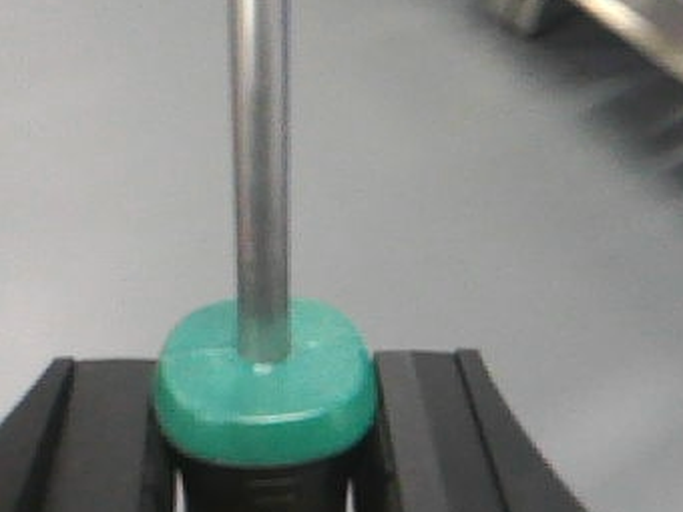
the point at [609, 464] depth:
4.3 ft
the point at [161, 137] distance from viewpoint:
5.2 ft
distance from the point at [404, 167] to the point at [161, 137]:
1.3 ft
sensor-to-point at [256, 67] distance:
0.3 ft
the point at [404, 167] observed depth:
5.3 ft
